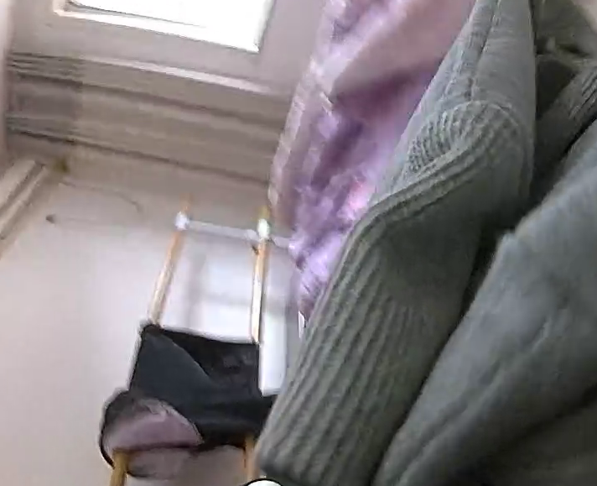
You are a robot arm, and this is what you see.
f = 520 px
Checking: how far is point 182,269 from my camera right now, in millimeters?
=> 2990 mm.
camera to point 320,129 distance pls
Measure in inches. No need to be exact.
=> 49 in.
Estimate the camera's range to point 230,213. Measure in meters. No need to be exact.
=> 3.54 m.
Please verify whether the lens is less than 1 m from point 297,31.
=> No.
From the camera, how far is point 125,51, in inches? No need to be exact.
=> 124 in.
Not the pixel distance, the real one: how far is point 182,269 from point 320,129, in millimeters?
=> 1950 mm.
